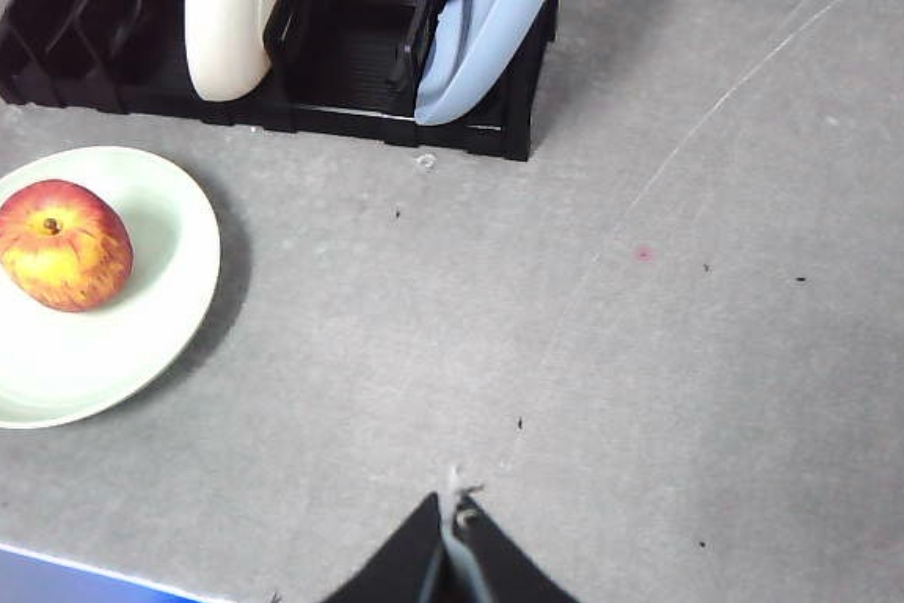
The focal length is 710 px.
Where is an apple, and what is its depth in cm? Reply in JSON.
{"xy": [58, 239], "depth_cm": 39.9}
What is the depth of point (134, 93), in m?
0.503
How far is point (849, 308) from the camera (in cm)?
40.5
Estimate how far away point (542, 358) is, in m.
0.413
